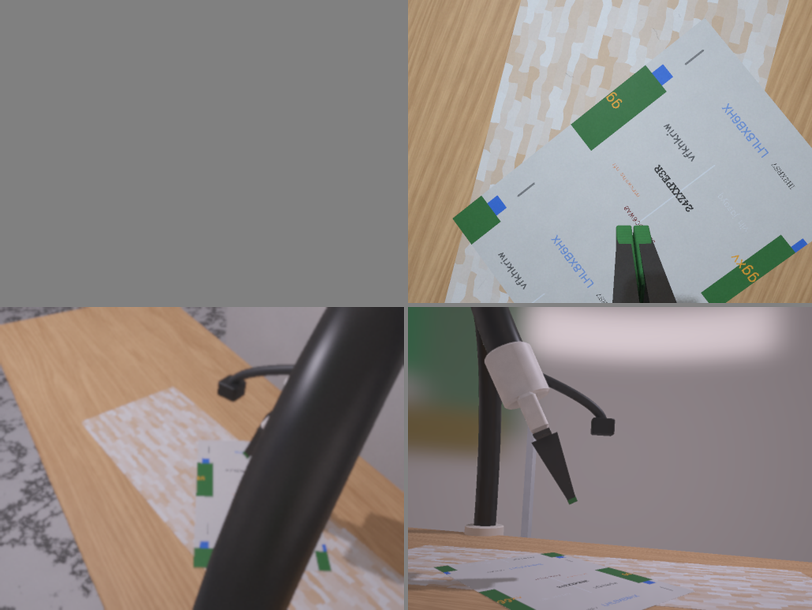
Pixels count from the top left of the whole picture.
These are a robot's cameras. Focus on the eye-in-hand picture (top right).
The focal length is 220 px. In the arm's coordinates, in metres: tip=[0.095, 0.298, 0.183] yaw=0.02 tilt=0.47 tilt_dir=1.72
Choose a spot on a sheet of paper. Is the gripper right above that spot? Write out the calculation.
Sheet of paper: pixel (661, 173)
Spot straight below the gripper: (627, 192)
Error right in the picture ≈ 0.030 m
Error up in the picture ≈ 0.018 m
Picture right, in the arm's axes = (cos(yaw), sin(yaw)) = (cos(0.02), sin(0.02)) = (1.000, 0.020)
Picture up, in the arm's axes = (-sin(yaw), cos(yaw)) = (-0.020, 1.000)
Move = error right × picture right + error up × picture up = 0.030 × (1.000, 0.020) + 0.018 × (-0.020, 1.000) = (0.030, 0.019) m
Goal = tip + move = (0.095, 0.298) + (0.030, 0.019) = (0.125, 0.317) m
Length of the move = √(0.030² + 0.019²) = 0.036 m
Lined up (within 0.02 m)? 0.036 ≥ 0.02, so no
